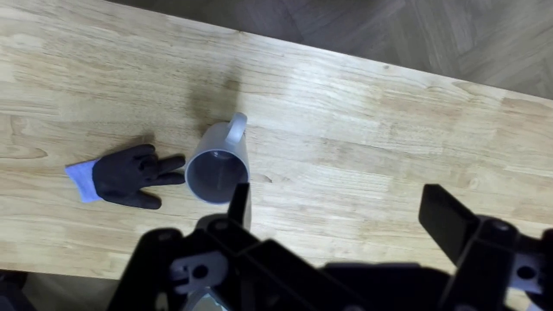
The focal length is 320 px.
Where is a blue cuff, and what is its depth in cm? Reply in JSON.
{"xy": [79, 171], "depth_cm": 52.8}
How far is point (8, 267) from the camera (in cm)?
61.1
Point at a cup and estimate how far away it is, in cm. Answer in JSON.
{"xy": [217, 167], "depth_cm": 50.8}
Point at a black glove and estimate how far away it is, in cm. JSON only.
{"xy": [129, 169], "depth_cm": 52.0}
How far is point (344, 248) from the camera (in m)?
0.653
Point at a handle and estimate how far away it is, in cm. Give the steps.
Position in the image: (236, 124)
Opposite edges: (231, 143), (241, 113)
Size in pixels = sqrt((241 - 231)^2 + (143 - 113)^2) = 32 px
Actual size: about 4.2 cm
Depth = focal length * actual size / size in pixels = 320 * 4.2 / 32 = 42.0 cm
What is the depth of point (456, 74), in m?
1.215
